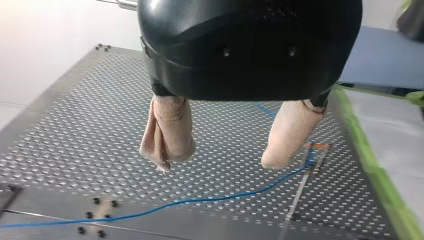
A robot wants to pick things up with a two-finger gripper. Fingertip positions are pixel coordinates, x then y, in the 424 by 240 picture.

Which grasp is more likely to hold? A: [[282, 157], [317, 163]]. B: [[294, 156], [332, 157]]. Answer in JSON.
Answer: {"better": "B", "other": "finger_hits_object"}

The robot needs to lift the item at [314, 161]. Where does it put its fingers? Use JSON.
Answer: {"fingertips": [[296, 158], [332, 159]]}

